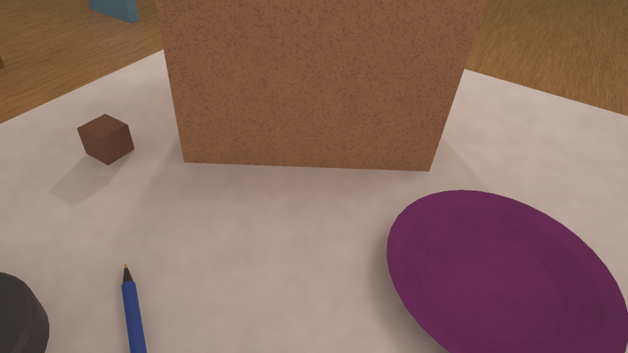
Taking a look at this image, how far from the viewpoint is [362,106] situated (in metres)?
0.44

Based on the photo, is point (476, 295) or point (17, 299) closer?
point (17, 299)

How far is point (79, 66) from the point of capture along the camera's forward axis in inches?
81.58

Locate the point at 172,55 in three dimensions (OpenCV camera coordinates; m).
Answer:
(-0.139, -0.118, 0.398)

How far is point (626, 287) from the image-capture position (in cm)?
39.6

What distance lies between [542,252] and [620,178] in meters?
0.21

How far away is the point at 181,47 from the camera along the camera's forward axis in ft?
1.29

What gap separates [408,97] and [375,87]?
4.0 cm

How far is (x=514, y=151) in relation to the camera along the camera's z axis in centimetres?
55.3

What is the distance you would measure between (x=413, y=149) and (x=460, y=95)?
233 mm

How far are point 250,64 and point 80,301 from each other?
263 mm

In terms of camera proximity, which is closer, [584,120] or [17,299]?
[17,299]

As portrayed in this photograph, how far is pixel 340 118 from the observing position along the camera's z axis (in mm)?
452

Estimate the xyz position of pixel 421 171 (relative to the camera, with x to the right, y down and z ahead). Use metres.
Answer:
(0.134, -0.007, 0.507)

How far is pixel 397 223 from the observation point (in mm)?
405

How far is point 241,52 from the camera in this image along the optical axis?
39.8 cm

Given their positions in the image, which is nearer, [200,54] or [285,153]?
[200,54]
